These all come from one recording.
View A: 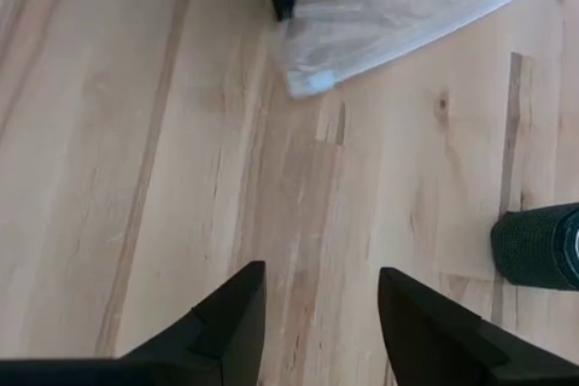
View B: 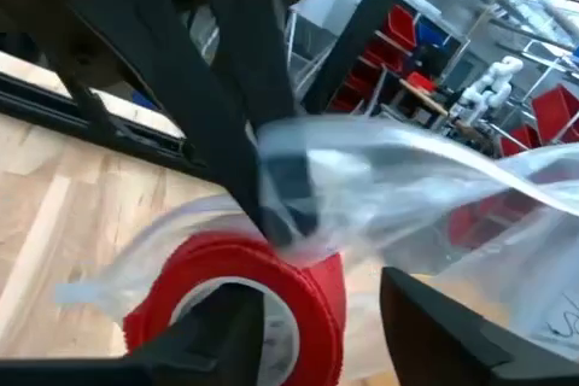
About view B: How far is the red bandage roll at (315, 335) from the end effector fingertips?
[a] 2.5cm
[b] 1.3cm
[a] 2.5cm
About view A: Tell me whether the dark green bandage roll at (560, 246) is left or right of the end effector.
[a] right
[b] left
[a] right
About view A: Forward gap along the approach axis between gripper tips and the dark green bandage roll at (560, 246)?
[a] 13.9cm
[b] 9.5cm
[b] 9.5cm
